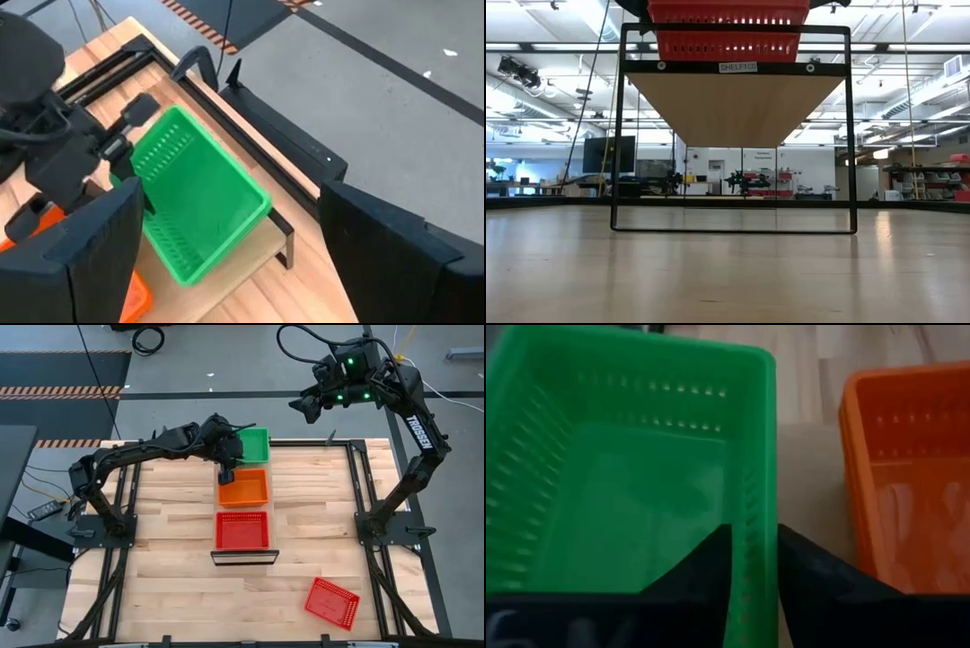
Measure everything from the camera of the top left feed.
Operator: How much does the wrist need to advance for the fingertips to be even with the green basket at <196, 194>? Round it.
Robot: About 28 centimetres.
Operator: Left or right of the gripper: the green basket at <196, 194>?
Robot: Left, as far as I can tell.
